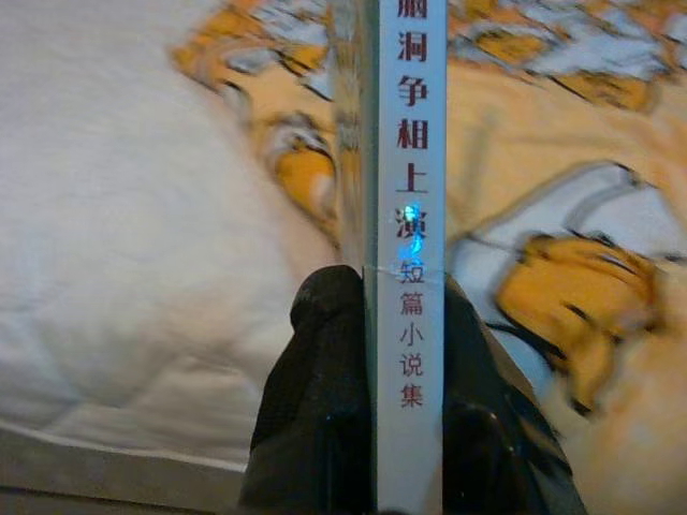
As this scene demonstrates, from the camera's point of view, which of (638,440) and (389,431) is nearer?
(389,431)

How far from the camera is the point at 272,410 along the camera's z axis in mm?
64

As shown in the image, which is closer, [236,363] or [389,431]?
[389,431]

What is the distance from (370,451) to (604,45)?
737 mm

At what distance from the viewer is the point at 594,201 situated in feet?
1.192

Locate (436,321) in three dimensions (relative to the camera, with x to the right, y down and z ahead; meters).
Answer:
(0.013, 0.009, 0.062)

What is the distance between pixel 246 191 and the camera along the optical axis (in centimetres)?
42.7

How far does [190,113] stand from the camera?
559 millimetres

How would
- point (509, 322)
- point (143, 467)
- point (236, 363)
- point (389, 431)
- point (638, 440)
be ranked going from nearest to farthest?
point (389, 431) → point (638, 440) → point (509, 322) → point (236, 363) → point (143, 467)

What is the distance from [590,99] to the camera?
0.490 meters

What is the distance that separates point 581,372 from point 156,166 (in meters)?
0.439

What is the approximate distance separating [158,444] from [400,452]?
15.02 inches

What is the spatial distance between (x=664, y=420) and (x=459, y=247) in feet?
0.521

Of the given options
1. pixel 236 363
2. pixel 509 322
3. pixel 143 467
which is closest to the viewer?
pixel 509 322

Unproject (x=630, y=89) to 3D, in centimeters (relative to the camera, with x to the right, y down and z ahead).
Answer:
(33.0, -19.9, 50.8)

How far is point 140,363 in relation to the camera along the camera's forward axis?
0.347 meters

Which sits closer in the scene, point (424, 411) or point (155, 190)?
point (424, 411)

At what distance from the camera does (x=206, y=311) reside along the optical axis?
0.345 metres

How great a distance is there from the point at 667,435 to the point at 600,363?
4.5 cm

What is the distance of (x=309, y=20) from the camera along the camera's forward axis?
0.752m

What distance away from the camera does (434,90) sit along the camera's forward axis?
6.2 cm

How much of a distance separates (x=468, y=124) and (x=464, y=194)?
0.352 ft

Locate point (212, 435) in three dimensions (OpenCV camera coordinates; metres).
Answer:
(-0.111, 0.143, 0.358)
